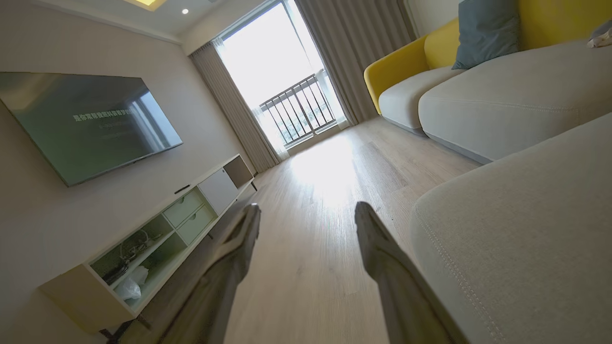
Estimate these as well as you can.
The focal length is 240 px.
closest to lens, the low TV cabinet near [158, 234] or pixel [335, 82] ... the low TV cabinet near [158, 234]
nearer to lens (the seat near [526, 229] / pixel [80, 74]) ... the seat near [526, 229]
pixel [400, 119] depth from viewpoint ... 6.0 feet
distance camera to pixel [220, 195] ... 6.5 feet
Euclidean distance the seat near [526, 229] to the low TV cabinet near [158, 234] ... 5.5 feet
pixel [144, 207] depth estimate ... 5.6 feet
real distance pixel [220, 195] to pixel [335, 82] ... 7.2 feet
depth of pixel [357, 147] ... 7.3 feet
